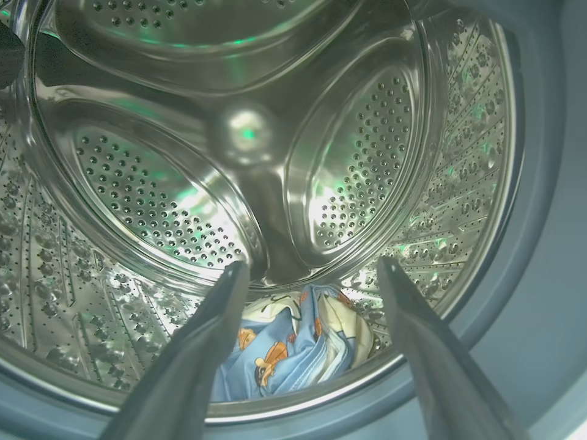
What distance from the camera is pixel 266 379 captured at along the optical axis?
26.5 cm

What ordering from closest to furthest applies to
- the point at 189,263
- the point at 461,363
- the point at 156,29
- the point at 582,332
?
the point at 461,363 < the point at 582,332 < the point at 156,29 < the point at 189,263

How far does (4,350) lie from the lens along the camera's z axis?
18.0 cm

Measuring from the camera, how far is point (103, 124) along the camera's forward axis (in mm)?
387

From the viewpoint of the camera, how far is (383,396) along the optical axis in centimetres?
17.7

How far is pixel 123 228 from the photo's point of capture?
441 millimetres

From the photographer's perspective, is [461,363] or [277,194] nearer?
[461,363]

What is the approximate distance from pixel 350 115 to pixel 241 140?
0.477 ft

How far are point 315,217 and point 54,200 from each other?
12.83 inches

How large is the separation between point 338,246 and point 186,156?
0.244 meters

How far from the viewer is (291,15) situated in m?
0.345

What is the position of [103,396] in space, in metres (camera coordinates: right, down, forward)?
(-0.125, 0.117, 0.200)

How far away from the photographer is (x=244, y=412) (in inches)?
8.48

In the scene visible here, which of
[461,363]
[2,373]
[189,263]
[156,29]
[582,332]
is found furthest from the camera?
[189,263]

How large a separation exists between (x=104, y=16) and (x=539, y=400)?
0.476m

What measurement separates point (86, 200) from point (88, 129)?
0.310 feet

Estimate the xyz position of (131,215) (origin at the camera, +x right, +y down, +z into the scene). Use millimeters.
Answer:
(-222, -5, 436)

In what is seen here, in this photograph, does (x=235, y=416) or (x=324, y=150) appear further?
(x=324, y=150)

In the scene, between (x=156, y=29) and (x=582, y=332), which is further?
(x=156, y=29)

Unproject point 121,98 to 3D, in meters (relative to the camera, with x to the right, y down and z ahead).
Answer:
(-0.204, -0.145, 0.381)

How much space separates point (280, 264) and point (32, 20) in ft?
1.294

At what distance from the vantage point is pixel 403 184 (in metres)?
0.404

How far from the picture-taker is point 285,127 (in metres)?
0.394
